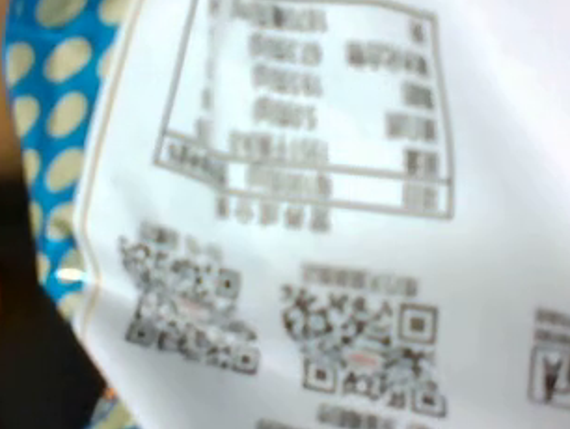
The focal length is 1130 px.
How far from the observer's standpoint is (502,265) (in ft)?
0.374

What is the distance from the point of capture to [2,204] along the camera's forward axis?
473mm

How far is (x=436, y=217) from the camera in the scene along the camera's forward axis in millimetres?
115

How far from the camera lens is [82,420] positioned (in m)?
0.430

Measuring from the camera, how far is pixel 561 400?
117 millimetres

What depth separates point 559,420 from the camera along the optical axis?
118 mm

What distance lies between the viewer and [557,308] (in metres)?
0.114

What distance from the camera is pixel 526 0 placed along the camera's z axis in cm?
10.9
